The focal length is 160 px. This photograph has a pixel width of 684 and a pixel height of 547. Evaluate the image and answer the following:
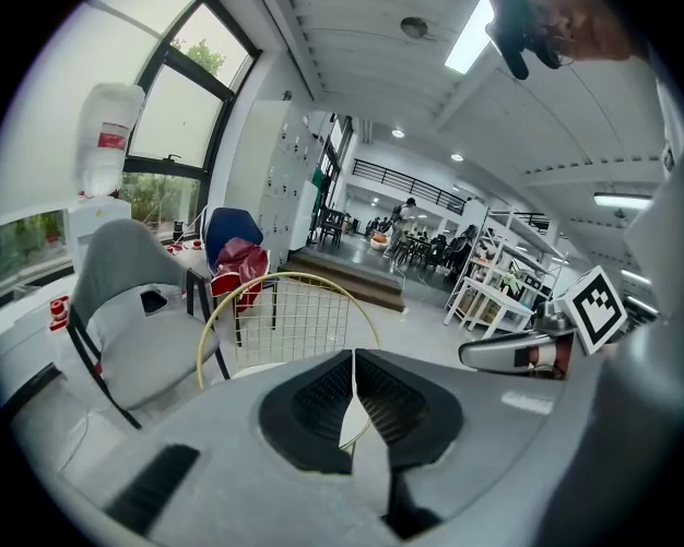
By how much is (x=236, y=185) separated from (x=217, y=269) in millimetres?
873

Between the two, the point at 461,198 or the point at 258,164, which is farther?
the point at 461,198

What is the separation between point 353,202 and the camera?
439.0 centimetres

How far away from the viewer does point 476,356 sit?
5.65 inches

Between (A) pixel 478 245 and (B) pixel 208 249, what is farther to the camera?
(A) pixel 478 245

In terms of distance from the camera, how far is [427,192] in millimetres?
3941

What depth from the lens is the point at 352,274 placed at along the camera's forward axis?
7.858 feet

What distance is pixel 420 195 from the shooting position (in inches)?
157.52

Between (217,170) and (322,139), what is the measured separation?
2449 millimetres

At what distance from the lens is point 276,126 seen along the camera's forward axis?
1.072m

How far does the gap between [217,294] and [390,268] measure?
2.866 metres

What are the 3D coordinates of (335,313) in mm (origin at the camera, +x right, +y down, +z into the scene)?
(-63, 421, 1684)

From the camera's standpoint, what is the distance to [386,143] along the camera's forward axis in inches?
147.09

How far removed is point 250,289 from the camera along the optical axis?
35.42 inches

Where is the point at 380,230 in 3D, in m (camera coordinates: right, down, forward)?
(1.052, -1.165, 4.335)

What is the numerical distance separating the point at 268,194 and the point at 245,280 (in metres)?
0.878

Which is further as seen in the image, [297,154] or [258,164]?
[297,154]
